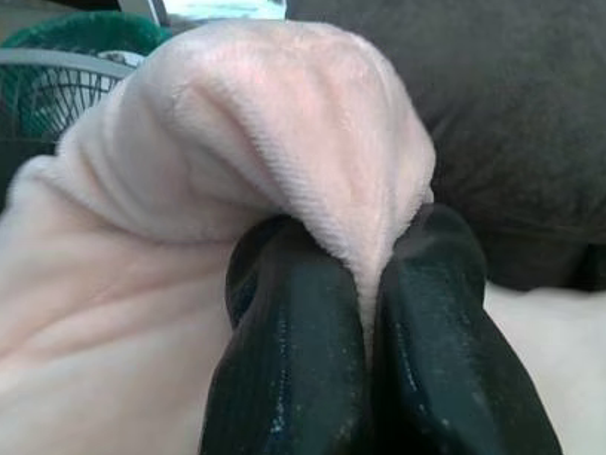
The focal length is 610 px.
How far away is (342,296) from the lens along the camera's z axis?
0.223 feet

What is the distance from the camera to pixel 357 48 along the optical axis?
8.7 centimetres

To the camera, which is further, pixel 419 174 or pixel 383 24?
pixel 383 24

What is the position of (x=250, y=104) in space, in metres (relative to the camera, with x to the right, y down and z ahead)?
(-0.007, -0.016, 0.077)

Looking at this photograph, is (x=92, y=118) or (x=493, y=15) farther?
(x=493, y=15)

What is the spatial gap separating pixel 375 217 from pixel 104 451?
7.4cm

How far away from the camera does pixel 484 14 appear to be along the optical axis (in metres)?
0.336

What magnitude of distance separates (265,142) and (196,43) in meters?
0.018

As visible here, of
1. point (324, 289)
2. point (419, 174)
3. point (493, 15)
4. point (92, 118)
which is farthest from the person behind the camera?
point (493, 15)

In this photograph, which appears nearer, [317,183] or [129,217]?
[317,183]

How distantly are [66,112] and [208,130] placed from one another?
328mm

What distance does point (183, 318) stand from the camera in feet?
0.392

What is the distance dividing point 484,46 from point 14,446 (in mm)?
294

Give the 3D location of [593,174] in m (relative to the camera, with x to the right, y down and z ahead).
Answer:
(0.160, -0.029, 0.327)

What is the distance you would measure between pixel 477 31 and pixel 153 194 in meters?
0.271

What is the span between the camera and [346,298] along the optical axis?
2.69 inches

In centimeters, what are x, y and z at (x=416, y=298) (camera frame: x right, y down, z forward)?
(1.3, 0.8, 6.7)

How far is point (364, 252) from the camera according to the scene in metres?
0.074

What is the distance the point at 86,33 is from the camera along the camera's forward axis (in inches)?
35.09

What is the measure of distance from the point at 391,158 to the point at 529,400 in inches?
1.41

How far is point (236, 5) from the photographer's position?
1.275 meters

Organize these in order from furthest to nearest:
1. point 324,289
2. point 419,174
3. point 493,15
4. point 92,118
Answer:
1. point 493,15
2. point 92,118
3. point 419,174
4. point 324,289

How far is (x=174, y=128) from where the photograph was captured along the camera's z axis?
0.086 metres
